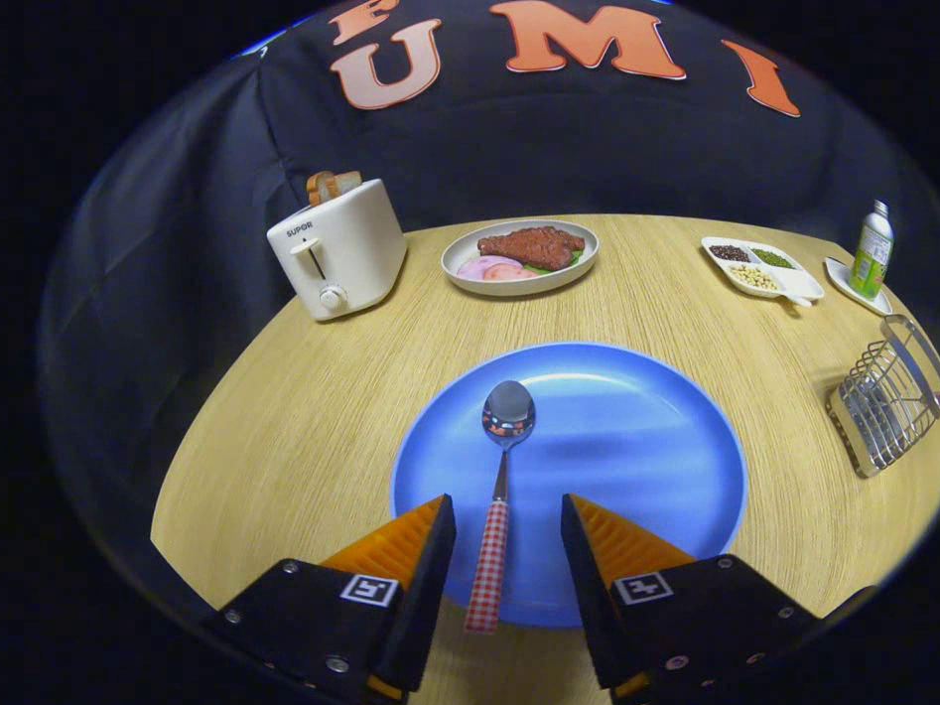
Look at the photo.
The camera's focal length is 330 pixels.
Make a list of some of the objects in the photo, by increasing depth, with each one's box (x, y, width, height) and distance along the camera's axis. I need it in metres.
blue plate: [391, 343, 356, 285]; 0.203 m
spoon with checkered handle: [465, 380, 70, 254]; 0.219 m
white toaster: [267, 179, 140, 143]; 0.320 m
cooked steak: [477, 226, 108, 45]; 0.377 m
small white plate: [441, 219, 159, 78]; 0.431 m

